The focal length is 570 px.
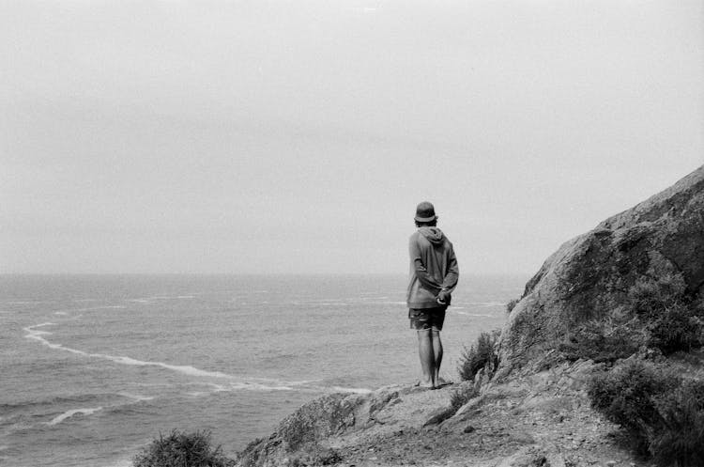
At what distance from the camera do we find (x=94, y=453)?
131 feet

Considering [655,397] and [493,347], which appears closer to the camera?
[655,397]

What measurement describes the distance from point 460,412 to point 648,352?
110 inches

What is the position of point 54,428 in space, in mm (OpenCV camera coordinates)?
(-23776, 15625, 45625)

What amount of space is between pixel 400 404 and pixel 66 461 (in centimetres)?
3617

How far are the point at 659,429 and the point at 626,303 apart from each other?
2995mm

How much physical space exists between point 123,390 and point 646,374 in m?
59.8

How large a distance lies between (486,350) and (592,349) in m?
3.05

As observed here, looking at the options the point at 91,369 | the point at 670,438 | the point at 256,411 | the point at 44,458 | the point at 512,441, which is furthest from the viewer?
the point at 91,369

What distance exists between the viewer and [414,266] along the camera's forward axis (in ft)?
33.4

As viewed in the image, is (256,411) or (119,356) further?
(119,356)

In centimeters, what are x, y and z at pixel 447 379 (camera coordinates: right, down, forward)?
(201, 306, 1200)

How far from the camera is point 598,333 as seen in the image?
8.68 metres

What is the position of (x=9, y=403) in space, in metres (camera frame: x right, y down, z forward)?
(-31.41, 15.60, 52.34)

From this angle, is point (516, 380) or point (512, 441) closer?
point (512, 441)

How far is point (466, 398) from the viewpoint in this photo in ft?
30.1

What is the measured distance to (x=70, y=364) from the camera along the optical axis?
7094cm

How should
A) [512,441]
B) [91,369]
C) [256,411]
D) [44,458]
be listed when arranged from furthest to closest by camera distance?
[91,369], [256,411], [44,458], [512,441]

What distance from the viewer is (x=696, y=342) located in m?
8.00

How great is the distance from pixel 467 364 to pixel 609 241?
364cm

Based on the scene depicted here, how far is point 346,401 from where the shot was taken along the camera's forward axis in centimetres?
1141

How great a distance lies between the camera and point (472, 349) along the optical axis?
11.9m

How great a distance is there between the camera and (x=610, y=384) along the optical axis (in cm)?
701
